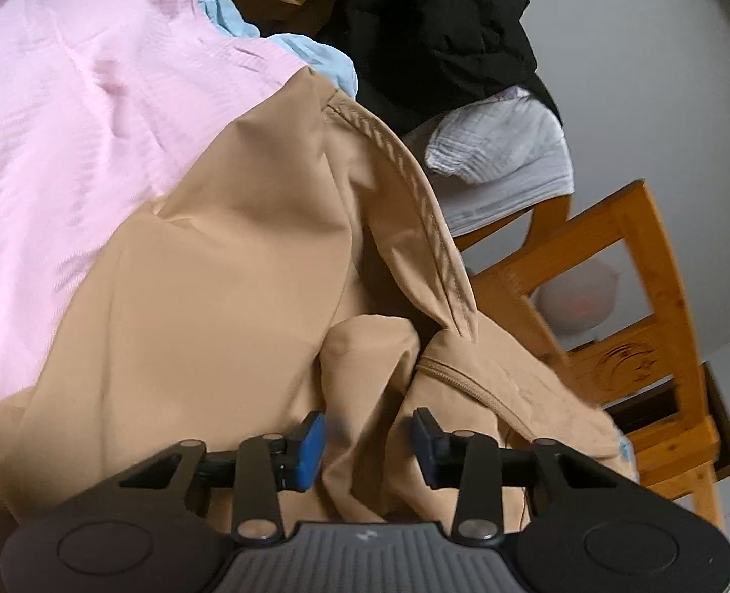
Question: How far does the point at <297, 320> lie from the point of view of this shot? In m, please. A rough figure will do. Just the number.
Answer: 0.16

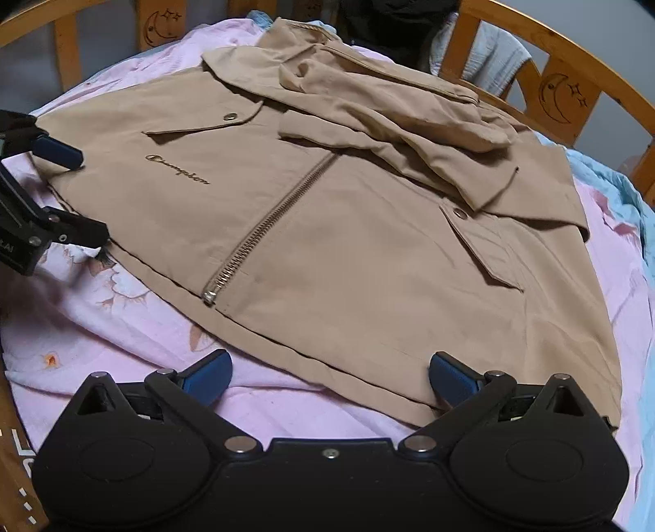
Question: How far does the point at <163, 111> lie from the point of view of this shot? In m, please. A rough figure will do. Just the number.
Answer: 0.22

